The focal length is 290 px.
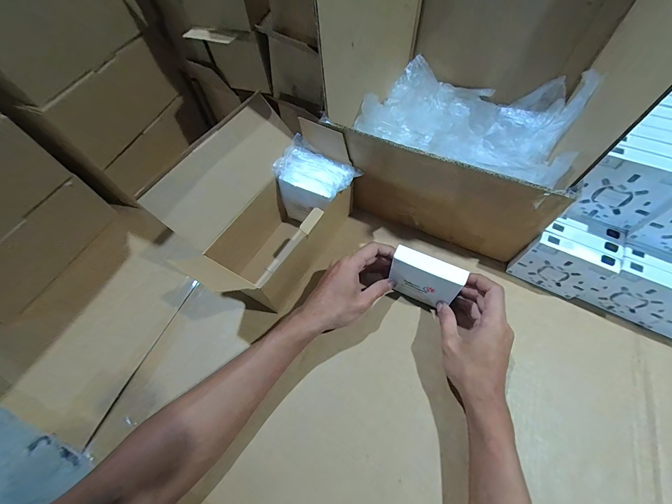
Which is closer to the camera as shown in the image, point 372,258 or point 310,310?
point 310,310

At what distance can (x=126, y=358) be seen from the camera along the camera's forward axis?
0.38 m

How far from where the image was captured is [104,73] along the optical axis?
1.261 ft

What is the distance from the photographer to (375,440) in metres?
0.33

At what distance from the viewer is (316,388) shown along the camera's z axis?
0.36 meters

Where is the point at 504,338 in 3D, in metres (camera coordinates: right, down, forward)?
(0.180, 0.092, 0.305)

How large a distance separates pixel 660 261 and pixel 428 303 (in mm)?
264

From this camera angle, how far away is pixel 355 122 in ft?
1.42

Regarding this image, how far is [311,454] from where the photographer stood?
0.33m

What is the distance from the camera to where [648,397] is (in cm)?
33.9

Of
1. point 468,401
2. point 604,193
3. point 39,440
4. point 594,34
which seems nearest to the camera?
point 468,401

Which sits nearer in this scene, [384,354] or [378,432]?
[378,432]

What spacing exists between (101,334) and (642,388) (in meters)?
0.69

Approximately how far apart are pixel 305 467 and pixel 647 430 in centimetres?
38.4

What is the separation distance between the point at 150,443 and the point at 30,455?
1166 millimetres

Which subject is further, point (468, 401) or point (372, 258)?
point (372, 258)

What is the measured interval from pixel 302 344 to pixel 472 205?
26.8 cm

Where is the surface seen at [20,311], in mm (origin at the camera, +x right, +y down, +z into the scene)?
(-456, 86, 413)

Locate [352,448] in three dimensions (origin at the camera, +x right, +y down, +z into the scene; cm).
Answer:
(1.9, 22.5, 32.9)

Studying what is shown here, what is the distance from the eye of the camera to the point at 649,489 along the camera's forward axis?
298 millimetres

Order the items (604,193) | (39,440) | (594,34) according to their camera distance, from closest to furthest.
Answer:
1. (604,193)
2. (594,34)
3. (39,440)

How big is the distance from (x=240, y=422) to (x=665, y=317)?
517 mm

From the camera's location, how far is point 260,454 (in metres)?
0.33
